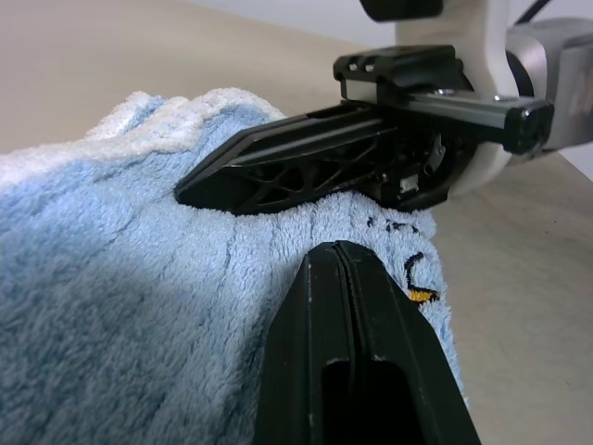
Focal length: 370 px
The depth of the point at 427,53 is eleven centimetres.
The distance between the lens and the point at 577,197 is twenty-two centimetres.
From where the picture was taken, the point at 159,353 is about seven centimetres away.
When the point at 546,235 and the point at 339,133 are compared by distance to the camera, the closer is the point at 339,133.
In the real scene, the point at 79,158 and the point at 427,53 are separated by ten centimetres, point to point.
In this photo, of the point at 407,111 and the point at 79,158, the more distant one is the point at 407,111.
